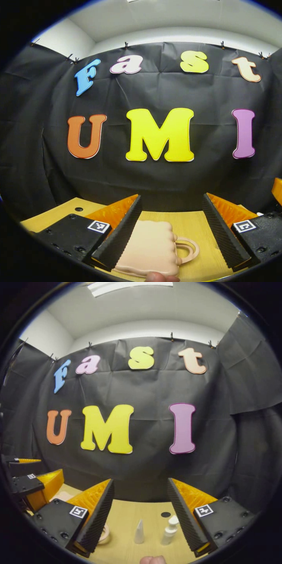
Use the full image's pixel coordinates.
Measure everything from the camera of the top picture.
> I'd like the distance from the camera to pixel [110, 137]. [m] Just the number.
0.696
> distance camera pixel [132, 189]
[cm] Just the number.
64.6
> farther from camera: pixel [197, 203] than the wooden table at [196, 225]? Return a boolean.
true
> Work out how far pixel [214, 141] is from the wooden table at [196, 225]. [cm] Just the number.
48.3
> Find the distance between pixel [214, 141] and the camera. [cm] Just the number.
54.5
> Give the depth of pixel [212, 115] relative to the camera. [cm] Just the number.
55.5
